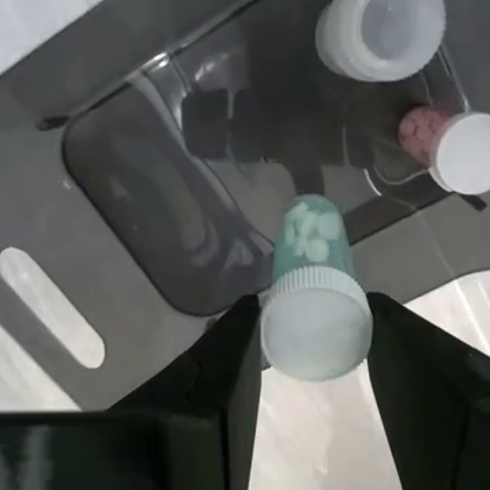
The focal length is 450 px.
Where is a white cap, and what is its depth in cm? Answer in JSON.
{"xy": [316, 315], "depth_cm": 9.3}
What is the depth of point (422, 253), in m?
0.220
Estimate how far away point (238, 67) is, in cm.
18.9
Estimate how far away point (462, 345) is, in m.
0.081
